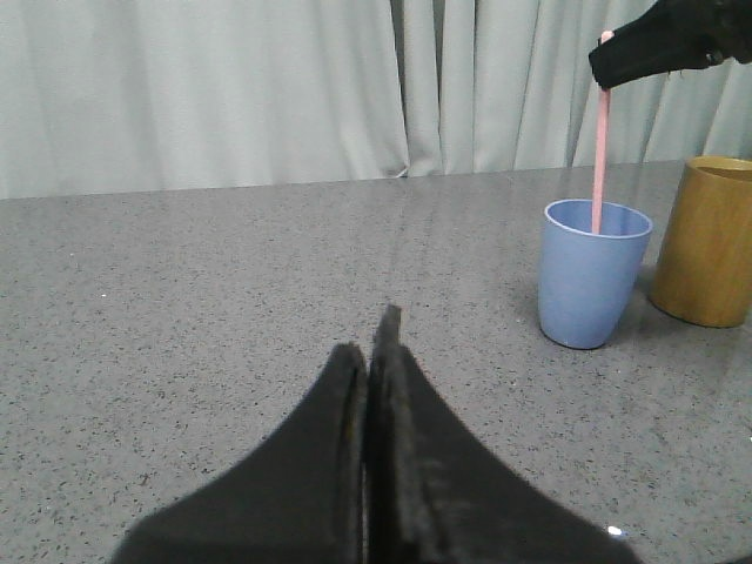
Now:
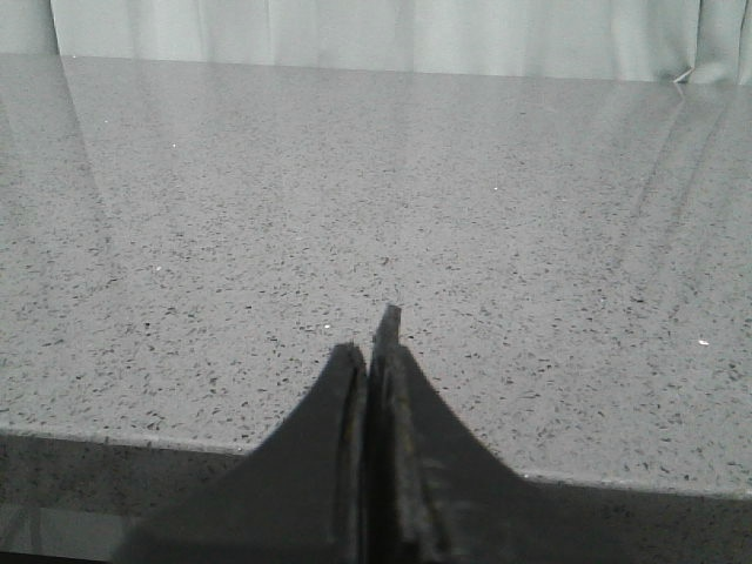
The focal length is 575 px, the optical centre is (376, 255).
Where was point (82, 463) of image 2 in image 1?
out of view
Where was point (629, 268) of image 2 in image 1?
hidden
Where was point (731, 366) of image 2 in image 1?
hidden
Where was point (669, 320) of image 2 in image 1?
hidden
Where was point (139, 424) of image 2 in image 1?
out of view
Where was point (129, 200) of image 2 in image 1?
out of view
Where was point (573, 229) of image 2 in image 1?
hidden
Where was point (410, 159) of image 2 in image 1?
[166, 325]
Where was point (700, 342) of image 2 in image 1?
hidden
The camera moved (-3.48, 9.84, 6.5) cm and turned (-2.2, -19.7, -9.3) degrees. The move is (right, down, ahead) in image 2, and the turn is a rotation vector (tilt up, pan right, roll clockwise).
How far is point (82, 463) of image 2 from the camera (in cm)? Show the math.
In image 1: out of view, so can't triangulate
Estimated depth ≈ 19.4 cm
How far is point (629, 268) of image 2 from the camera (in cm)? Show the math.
In image 1: hidden, so can't triangulate
Estimated depth ≈ 30.1 cm
